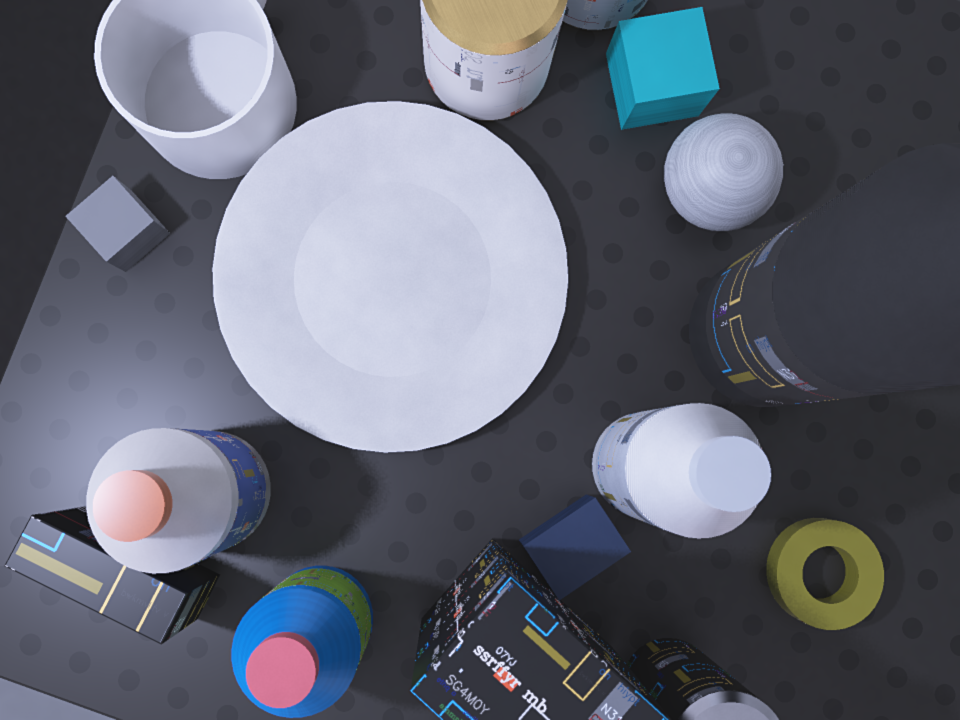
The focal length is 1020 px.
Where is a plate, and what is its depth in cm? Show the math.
Position in the image: (390, 276)
Endpoints: (232, 197), (547, 355)
Apparent span = √((547 − 232)² + (355 − 197)²) = 352 px
Actual span ≈ 19.9 cm
Depth = focal length × actual span ÷ apparent span = 1020 × 19.9 ÷ 352 = 57.7 cm
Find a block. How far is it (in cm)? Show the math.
Position in the image: (574, 546)
Endpoints: (539, 569), (610, 522)
Apparent span = √((610 − 539)² + (569 − 522)²) = 85 px
Actual span ≈ 4.6 cm
Depth = focal length × actual span ÷ apparent span = 1020 × 4.6 ÷ 85 = 55.2 cm
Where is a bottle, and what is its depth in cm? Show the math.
Position in the image: (303, 642)
Endpoints: (262, 598), (348, 684)
Apparent span = √((348 − 262)² + (684 − 598)²) = 122 px
Actual span ≈ 5.7 cm
Depth = focal length × actual span ÷ apparent span = 1020 × 5.7 ÷ 122 = 47.7 cm
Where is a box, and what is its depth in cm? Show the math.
Position in the image: (106, 582)
Endpoints: (25, 527), (199, 613)
Apparent span = √((199 − 25)² + (613 − 527)²) = 194 px
Actual span ≈ 10.1 cm
Depth = focal length × actual span ÷ apparent span = 1020 × 10.1 ÷ 194 = 53.1 cm
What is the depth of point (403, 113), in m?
0.59
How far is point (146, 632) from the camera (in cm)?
50.4
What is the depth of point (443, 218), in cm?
59.7
